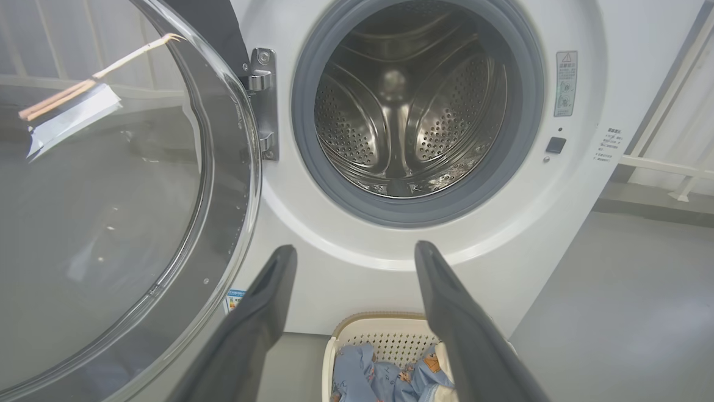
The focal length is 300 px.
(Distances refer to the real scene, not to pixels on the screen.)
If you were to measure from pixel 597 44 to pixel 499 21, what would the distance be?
12.1 centimetres

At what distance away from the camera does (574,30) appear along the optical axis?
33.1 centimetres

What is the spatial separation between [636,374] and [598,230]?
0.677m

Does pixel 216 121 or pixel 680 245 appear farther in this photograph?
pixel 680 245

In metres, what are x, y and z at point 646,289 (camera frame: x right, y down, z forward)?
(0.864, 0.266, 0.859)

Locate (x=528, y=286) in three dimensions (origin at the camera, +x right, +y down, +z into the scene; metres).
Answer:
(0.299, 0.150, 0.521)

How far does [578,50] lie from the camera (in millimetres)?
342

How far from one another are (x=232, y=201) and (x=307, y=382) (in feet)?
1.323

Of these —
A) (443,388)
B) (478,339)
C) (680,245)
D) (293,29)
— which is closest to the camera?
(478,339)

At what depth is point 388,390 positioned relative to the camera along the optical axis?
0.485 m

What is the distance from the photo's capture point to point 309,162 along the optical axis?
41.7 cm

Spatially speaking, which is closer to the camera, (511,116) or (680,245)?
(511,116)

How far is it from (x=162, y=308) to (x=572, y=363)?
0.763 meters

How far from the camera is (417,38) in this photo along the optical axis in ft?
2.012

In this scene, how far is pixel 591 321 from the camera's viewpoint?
732mm

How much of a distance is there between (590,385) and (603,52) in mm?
625

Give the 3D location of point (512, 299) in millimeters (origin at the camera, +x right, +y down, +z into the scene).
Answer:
(278, 178, 537)

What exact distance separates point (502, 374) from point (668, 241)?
1542 millimetres

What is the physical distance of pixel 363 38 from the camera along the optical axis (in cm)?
60.5

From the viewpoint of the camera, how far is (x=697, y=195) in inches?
44.43

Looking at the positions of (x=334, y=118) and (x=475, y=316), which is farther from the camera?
(x=334, y=118)

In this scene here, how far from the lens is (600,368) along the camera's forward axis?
0.619 m

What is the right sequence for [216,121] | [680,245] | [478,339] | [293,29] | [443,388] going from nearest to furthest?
[478,339] → [216,121] → [293,29] → [443,388] → [680,245]
